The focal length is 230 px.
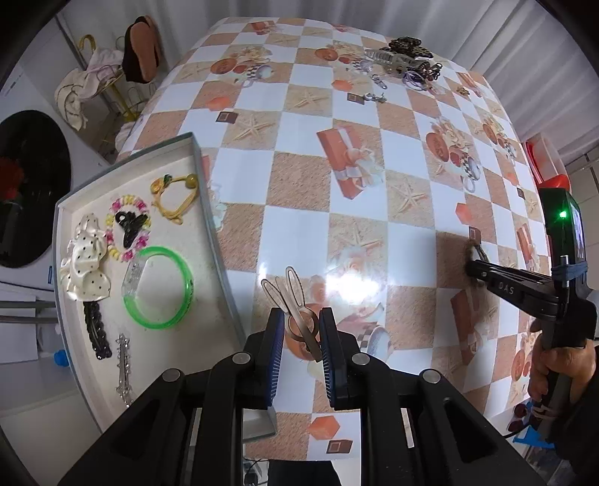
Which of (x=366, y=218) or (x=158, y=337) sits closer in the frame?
(x=158, y=337)

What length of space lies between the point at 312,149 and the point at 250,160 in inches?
2.74

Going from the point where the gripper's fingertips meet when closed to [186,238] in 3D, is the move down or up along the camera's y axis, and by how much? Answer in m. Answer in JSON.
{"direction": "up", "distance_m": 0.050}

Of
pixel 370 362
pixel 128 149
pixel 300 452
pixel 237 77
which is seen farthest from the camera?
pixel 237 77

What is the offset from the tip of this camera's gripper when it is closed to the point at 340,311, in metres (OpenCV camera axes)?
(0.035, 0.017, 0.075)

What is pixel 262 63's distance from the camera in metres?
0.26

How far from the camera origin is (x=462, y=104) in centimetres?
30.2

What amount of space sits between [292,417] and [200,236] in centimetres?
19.3

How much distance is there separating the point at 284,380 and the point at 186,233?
0.17 meters

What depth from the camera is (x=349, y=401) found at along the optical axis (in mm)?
66

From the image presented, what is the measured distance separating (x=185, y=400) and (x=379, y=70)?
0.47 metres

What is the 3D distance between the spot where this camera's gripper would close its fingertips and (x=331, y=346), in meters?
0.04

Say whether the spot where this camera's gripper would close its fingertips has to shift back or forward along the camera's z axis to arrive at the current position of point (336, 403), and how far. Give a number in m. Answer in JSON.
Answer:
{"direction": "back", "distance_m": 0.064}

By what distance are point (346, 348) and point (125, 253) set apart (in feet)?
0.72

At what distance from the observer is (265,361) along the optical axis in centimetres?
7.9

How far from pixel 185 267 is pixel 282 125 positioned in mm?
190

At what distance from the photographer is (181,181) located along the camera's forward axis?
8.20 inches

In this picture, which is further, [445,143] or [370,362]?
[445,143]

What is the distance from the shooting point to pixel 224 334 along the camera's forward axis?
0.19m

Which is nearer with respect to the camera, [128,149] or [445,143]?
[128,149]

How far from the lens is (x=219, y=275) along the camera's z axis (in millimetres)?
177

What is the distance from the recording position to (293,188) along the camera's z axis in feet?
0.74

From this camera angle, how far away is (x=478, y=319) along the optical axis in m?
0.22

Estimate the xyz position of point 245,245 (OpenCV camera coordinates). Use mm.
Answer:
(-53, -9, 209)

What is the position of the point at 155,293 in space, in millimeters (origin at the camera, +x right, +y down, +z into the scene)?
(-138, 36, 184)

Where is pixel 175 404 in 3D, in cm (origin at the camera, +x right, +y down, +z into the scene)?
(-3.9, 4.6, 5.2)

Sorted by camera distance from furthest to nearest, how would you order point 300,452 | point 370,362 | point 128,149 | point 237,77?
point 237,77 → point 128,149 → point 300,452 → point 370,362
